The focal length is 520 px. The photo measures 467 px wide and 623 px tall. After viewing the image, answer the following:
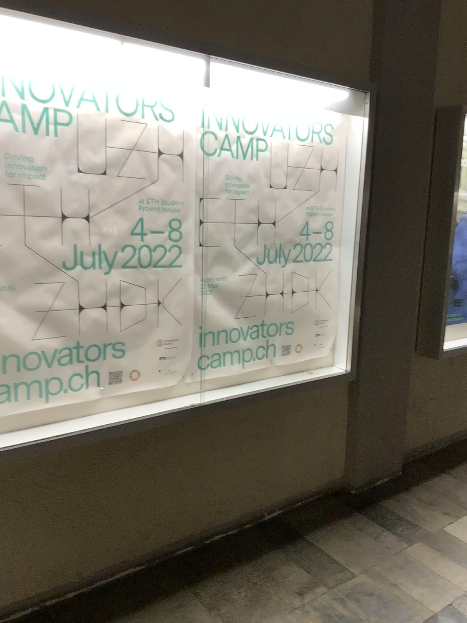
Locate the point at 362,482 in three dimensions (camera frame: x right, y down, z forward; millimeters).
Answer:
(778, 1061, 3105)

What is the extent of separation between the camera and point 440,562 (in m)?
2.41

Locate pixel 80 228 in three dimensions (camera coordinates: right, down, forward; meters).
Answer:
(-0.56, -0.28, 1.91)

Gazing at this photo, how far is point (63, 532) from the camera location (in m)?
2.09

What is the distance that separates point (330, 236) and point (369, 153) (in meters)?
0.46

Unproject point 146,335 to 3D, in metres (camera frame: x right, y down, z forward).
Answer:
(-0.36, 0.13, 2.13)

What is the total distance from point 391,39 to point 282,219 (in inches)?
44.5

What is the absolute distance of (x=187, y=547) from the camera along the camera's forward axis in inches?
96.3

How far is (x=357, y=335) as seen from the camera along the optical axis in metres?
2.87

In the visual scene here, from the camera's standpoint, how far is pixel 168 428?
2307 mm

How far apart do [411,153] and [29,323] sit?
86.6 inches

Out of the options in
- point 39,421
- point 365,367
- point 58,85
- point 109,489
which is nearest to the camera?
point 58,85

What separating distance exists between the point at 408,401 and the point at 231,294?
1683 mm

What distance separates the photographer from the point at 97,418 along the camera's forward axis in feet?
6.58

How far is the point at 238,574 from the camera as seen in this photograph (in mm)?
2305

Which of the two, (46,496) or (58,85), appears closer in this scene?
(58,85)

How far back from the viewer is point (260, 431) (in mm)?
2629

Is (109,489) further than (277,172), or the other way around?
(277,172)

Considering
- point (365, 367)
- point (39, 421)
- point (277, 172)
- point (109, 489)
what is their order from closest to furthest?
point (39, 421) < point (109, 489) < point (277, 172) < point (365, 367)

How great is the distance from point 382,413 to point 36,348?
2046 millimetres

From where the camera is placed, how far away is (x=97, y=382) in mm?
2047

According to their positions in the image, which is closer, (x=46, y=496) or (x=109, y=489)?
(x=46, y=496)

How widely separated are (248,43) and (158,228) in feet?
2.96
